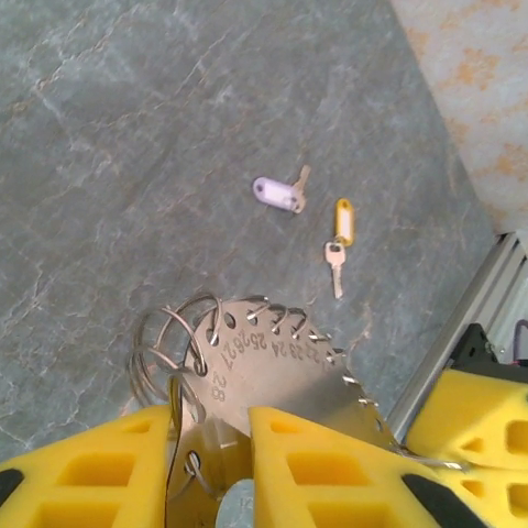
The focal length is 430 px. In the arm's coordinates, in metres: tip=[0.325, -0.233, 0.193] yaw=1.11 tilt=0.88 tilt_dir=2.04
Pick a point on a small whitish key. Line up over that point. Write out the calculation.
Small whitish key: pixel (334, 252)
Going straight down, the gripper lands at: (206, 424)
Offset right in the image ~ 0.267 m
Offset up in the image ~ 0.111 m
Image right, in the arm's axes = (cos(yaw), sin(yaw)) = (cos(1.11), sin(1.11)) = (0.445, 0.896)
Image up, in the arm's axes = (-sin(yaw), cos(yaw)) = (-0.896, 0.445)
Move = offset right * image right + offset up * image up = 0.267 * (0.445, 0.896) + 0.111 * (-0.896, 0.445) = (0.019, 0.289) m
Goal = tip + move = (0.325, -0.233) + (0.019, 0.289) = (0.344, 0.056) m
Distance to move = sqrt(0.019**2 + 0.289**2) = 0.290 m
Already lined up (within 0.02 m)? 0.290 >= 0.02, so no
